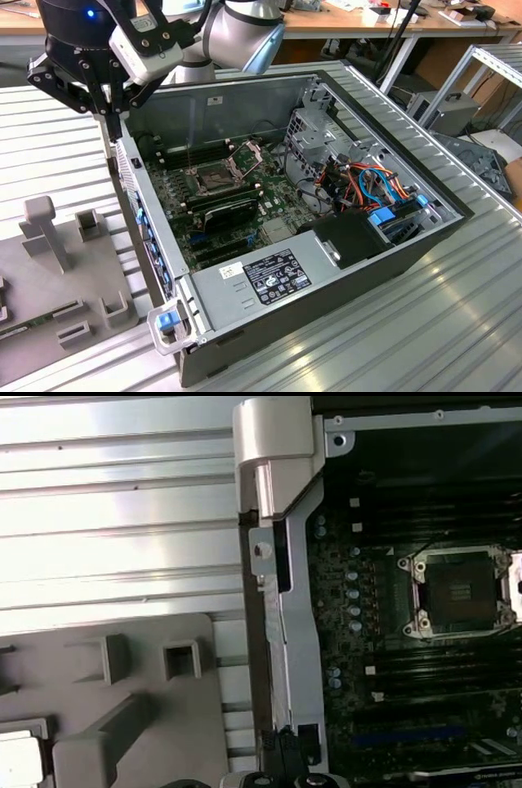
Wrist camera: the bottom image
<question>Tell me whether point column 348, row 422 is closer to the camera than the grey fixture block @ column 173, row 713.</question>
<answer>Yes.</answer>
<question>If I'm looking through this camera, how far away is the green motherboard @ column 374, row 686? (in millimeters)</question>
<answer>347</answer>
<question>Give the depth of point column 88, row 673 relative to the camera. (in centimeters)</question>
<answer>36.0</answer>
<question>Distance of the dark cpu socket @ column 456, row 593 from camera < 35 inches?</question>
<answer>Yes.</answer>
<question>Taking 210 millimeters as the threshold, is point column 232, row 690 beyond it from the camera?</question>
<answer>Yes.</answer>
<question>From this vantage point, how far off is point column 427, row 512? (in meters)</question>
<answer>0.363</answer>
